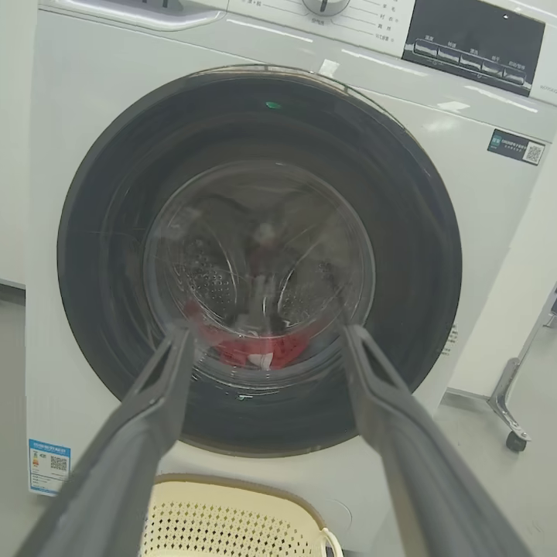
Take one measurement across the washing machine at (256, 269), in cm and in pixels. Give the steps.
True span ≈ 60.3 cm
Edges: (28, 263), (494, 277)
Apparent span = √((494 − 28)² + (277 − 263)²) = 466 px
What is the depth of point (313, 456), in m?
0.58
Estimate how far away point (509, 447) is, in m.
1.13
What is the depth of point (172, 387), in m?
0.09
